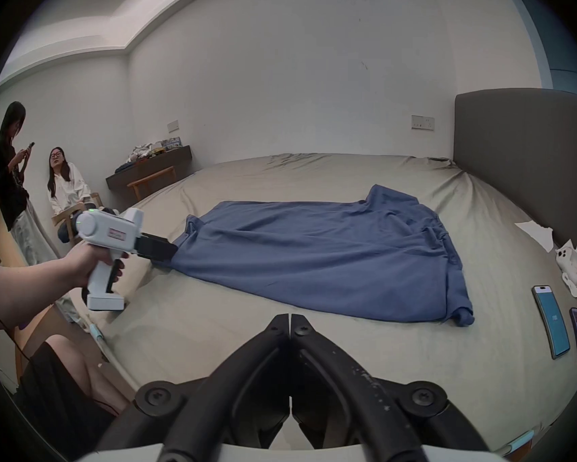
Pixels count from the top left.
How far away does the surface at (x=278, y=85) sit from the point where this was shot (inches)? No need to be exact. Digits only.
45
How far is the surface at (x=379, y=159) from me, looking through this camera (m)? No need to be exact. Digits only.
1.05
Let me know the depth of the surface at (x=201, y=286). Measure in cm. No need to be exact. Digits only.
32
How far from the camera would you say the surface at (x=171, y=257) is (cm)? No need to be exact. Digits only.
39
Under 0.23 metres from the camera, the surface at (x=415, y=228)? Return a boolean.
False
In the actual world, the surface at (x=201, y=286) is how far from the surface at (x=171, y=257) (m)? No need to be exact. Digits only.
0.13
